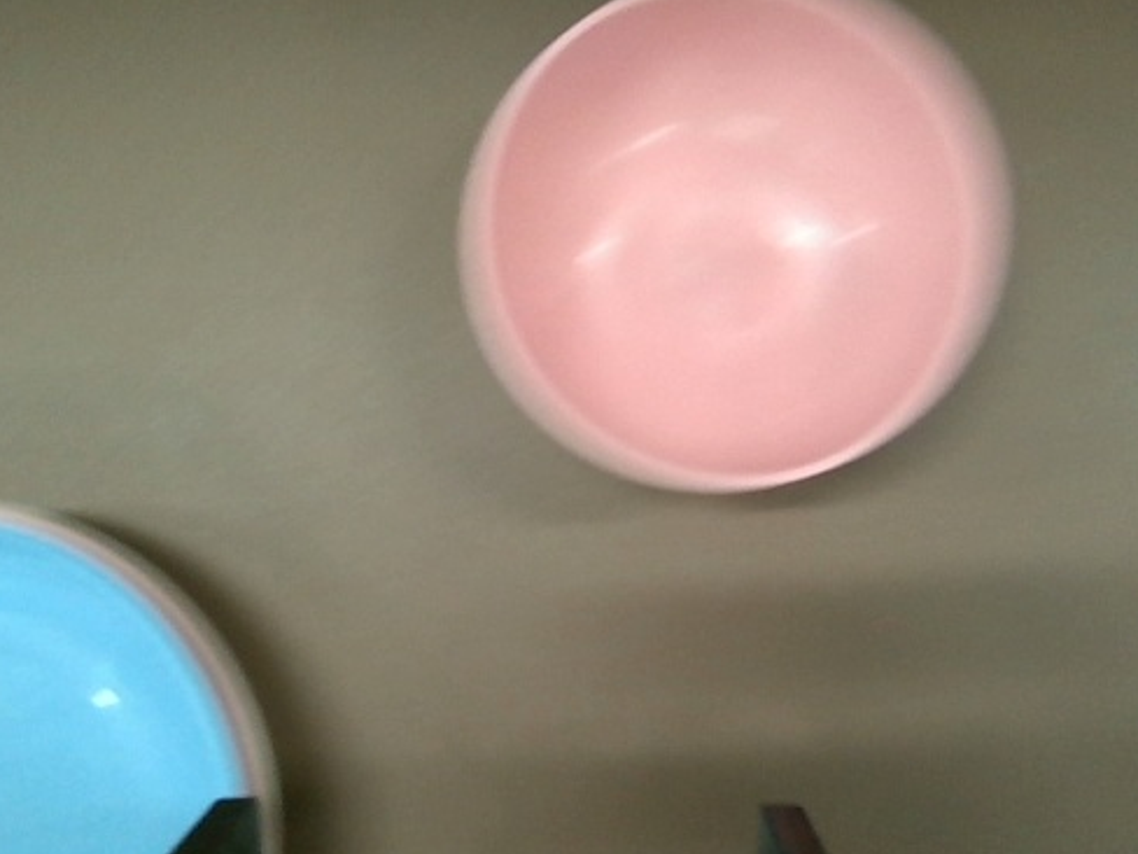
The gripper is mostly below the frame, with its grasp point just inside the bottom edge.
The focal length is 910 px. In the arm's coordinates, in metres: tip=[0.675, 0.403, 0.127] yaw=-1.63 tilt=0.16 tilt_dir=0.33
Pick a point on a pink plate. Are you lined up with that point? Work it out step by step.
Pink plate: pixel (735, 201)
Going straight down, the gripper lands at: (565, 703)
Error right in the picture: about 0.056 m
Error up in the picture: about 0.155 m
Picture right, in the arm's axes = (cos(yaw), sin(yaw)) = (cos(-1.63), sin(-1.63)) = (-0.059, -0.998)
Picture up, in the arm's axes = (-sin(yaw), cos(yaw)) = (0.998, -0.059)
Move = error right * picture right + error up * picture up = 0.056 * (-0.059, -0.998) + 0.155 * (0.998, -0.059) = (0.151, -0.065) m
New position = tip + move = (0.675, 0.403) + (0.151, -0.065) = (0.826, 0.338) m
Length of the move = sqrt(0.151^2 + (-0.065)^2) = 0.164 m
Lined up (within 0.02 m)? 0.164 >= 0.02, so no
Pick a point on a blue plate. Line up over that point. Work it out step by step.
Blue plate: pixel (40, 715)
Going straight down, the gripper lands at: (565, 703)
Error right in the picture: about -0.173 m
Error up in the picture: about -0.003 m
Picture right, in the arm's axes = (cos(yaw), sin(yaw)) = (cos(-1.63), sin(-1.63)) = (-0.059, -0.998)
Picture up, in the arm's axes = (-sin(yaw), cos(yaw)) = (0.998, -0.059)
Move = error right * picture right + error up * picture up = -0.173 * (-0.059, -0.998) + (-0.003) * (0.998, -0.059) = (0.007, 0.173) m
New position = tip + move = (0.675, 0.403) + (0.007, 0.173) = (0.682, 0.576) m
Length of the move = sqrt(0.007^2 + 0.173^2) = 0.173 m
Lined up already (within 0.02 m)? 0.173 >= 0.02, so no
